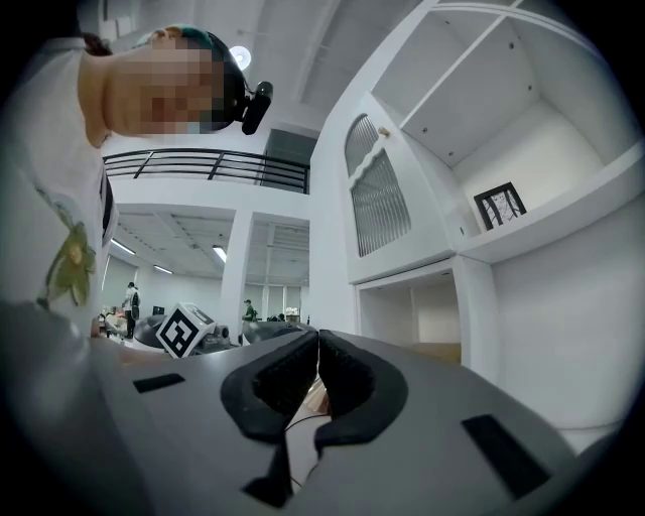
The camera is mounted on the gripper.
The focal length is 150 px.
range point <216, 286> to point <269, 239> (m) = 3.5
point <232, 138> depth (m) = 2.4
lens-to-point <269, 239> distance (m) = 2.6
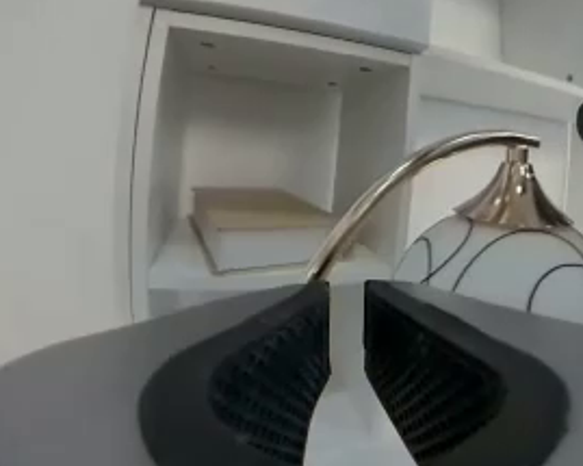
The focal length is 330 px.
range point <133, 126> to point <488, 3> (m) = 0.8
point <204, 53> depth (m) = 0.3
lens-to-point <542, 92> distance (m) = 0.4
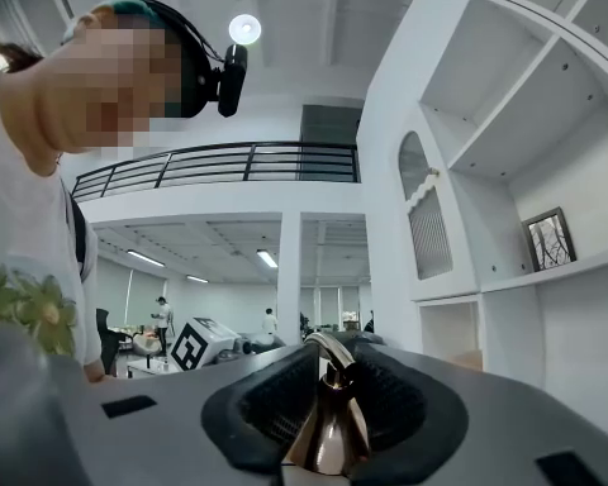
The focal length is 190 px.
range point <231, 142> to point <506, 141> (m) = 3.6
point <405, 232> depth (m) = 0.6
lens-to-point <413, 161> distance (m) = 0.6
